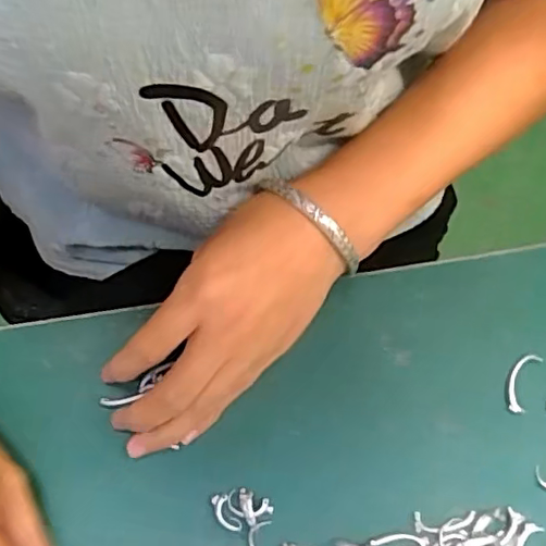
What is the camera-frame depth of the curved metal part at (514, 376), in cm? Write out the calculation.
Opposite edges: (531, 354), (510, 412)
Real span parallel to the image plane ≈ 3.1 cm
Span in the image = √((531 - 510)² + (412 - 354)²) = 62 px
Focal length ≈ 630 px
Depth = focal length · real span / span in the image = 630 · 3.1 / 62 = 31.5 cm
